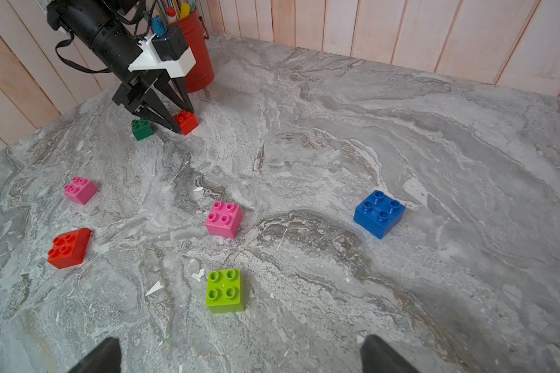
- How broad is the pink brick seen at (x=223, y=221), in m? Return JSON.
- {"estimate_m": 0.037}
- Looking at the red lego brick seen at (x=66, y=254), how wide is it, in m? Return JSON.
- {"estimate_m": 0.039}
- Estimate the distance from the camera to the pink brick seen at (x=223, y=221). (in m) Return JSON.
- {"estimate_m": 0.279}
